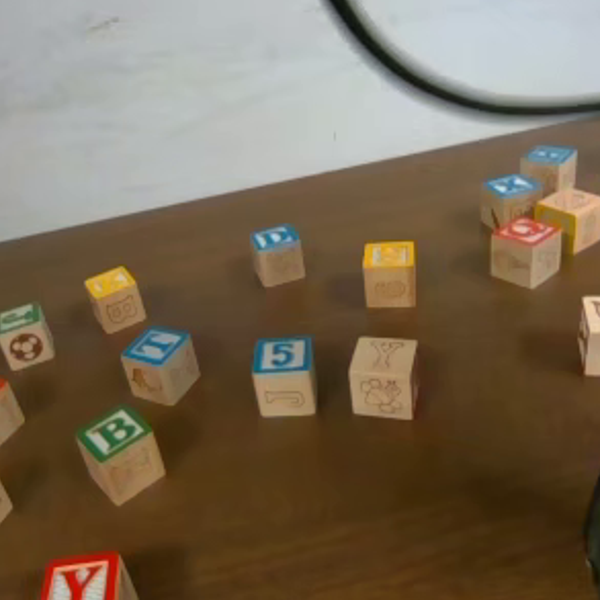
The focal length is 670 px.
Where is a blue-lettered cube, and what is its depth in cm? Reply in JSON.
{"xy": [160, 361], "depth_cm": 36.6}
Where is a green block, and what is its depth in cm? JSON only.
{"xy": [119, 431], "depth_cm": 32.4}
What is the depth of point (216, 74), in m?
0.569
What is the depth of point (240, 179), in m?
0.616
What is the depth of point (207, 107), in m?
0.582
